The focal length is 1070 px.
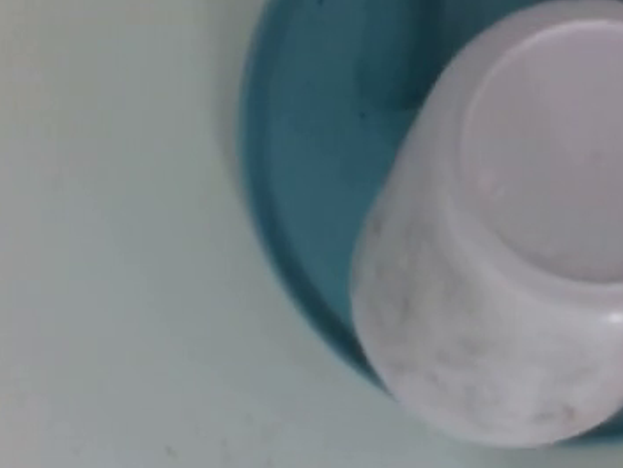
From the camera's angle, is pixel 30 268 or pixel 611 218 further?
pixel 30 268

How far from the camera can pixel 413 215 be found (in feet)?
0.622

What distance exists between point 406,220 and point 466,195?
0.021 meters

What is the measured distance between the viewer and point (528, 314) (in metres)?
0.172

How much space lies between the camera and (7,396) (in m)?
0.319

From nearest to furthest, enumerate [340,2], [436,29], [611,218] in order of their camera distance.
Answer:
1. [611,218]
2. [436,29]
3. [340,2]

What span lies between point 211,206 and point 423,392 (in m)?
0.132

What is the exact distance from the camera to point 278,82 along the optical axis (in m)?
0.331

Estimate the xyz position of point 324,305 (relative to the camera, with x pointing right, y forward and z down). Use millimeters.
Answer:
(4, 311, 21)

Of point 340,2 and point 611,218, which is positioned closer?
point 611,218

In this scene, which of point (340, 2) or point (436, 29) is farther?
point (340, 2)

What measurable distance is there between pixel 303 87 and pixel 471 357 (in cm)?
15.7

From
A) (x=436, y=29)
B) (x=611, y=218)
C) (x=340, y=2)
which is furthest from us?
(x=340, y=2)

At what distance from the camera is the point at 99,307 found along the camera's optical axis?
32.3cm

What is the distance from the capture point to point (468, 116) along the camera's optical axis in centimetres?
17.7

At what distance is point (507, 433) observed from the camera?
213 millimetres

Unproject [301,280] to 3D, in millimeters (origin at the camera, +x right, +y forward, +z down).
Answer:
(-3, 312, 14)

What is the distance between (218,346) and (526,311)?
0.525 feet

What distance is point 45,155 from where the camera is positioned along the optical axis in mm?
337

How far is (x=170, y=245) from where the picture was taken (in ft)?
1.072

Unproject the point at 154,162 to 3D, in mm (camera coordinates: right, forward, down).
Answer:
(-48, 334, -22)

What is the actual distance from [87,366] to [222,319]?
0.041m

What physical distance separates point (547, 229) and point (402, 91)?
154 mm
